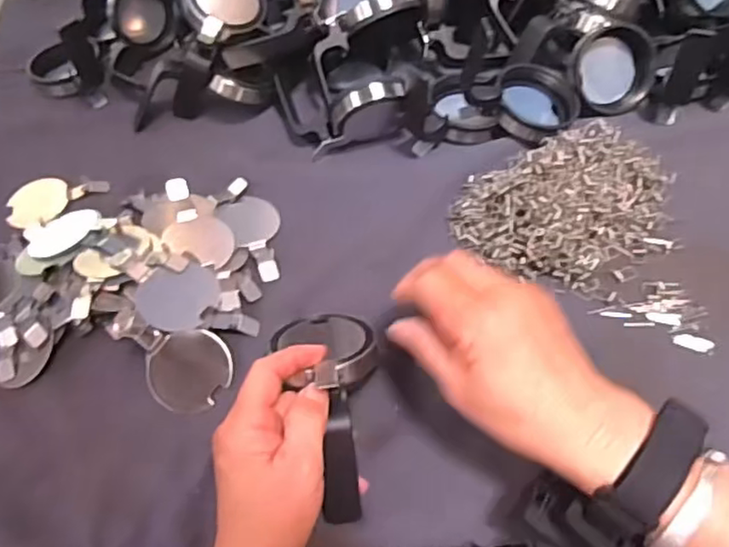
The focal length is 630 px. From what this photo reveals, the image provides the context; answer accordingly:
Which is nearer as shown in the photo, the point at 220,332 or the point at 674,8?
the point at 220,332

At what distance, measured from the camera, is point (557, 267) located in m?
0.46

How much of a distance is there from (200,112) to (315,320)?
0.864ft

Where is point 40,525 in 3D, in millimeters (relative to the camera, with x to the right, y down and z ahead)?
(-195, 152, 368)

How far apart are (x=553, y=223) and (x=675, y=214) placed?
0.372ft

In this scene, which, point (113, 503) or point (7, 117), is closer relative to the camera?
point (113, 503)

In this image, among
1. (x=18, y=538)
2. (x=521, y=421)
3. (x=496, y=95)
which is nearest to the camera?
(x=521, y=421)

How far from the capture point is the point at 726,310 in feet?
1.47

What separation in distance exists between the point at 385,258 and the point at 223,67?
228 mm

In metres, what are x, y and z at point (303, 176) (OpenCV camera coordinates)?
(-0.052, -0.083, 0.539)

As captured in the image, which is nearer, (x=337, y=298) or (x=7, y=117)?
(x=337, y=298)

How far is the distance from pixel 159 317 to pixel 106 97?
11.25 inches

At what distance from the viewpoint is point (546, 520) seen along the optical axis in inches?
13.12

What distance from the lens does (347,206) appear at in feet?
1.71

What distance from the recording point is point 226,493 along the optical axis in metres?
0.34

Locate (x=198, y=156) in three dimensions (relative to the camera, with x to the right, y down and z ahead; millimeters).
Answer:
(-146, -103, 547)

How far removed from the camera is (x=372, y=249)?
498mm

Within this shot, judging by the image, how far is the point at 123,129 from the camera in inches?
22.61

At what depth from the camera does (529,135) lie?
0.53 m

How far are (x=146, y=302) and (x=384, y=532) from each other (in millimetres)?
216

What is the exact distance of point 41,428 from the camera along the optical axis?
405 mm

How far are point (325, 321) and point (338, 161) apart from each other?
0.18m

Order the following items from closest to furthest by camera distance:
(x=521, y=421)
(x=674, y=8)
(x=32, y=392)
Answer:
(x=521, y=421) < (x=32, y=392) < (x=674, y=8)
